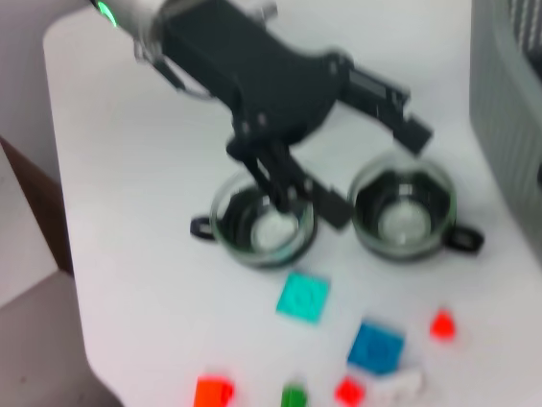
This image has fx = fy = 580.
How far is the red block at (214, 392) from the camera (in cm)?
39.2
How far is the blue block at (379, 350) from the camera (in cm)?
38.3
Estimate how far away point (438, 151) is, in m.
0.466
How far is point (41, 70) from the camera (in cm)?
71.3
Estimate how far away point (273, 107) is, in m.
0.289
